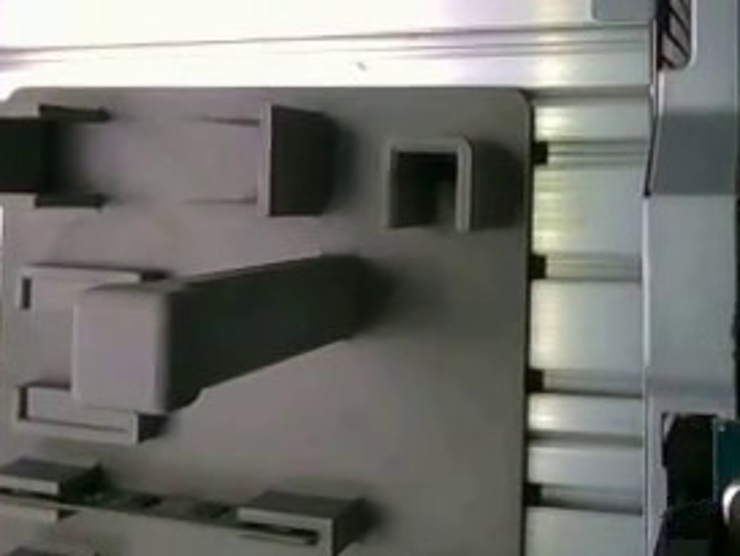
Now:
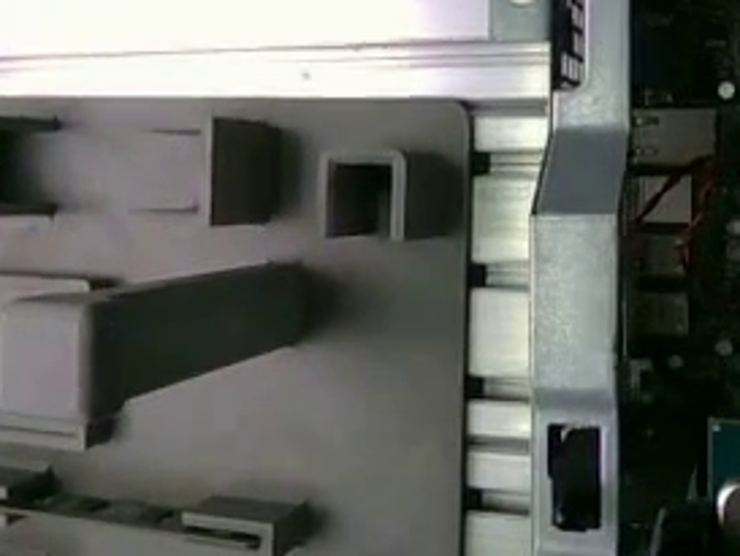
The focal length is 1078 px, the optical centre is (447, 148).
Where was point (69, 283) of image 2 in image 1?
[120, 275]
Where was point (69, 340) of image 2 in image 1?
[145, 331]
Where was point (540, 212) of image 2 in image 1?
[654, 195]
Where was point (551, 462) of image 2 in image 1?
[665, 451]
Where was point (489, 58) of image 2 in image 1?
[548, 46]
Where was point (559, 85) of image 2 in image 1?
[662, 66]
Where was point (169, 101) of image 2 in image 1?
[223, 91]
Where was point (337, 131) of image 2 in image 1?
[399, 120]
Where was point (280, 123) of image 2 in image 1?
[338, 112]
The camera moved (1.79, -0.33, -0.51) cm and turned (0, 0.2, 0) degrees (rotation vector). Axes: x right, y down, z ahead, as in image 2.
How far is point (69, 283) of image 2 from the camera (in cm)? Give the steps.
In image 1: (120, 275)
Lens distortion: small
Without the rotation = (120, 275) rotated by (0, -0.2, 0) degrees = (116, 275)
Parallax in x = 116 − 69 = 47 px
Pixels from centre = 116 − 447 = -331 px
Depth = (focal length × move right − pixels from centre × move ahead) / parallax = (1078 × 1.79 − (-331) × (-0.51)) / 47 = (1929.62 − 168.81) / 47 = 1760.81 / 47 = 37.5 cm
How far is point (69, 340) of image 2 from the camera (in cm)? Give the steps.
In image 1: (145, 331)
Lens distortion: small
Without the rotation = (145, 331) rotated by (0, -0.2, 0) degrees = (141, 331)
Parallax in x = 141 − 69 = 72 px
Pixels from centre = 141 − 447 = -306 px
Depth = (focal length × move right − pixels from centre × move ahead) / parallax = (1078 × 1.79 − (-306) × (-0.51)) / 72 = (1929.62 − 156.06) / 72 = 1773.56 / 72 = 24.6 cm
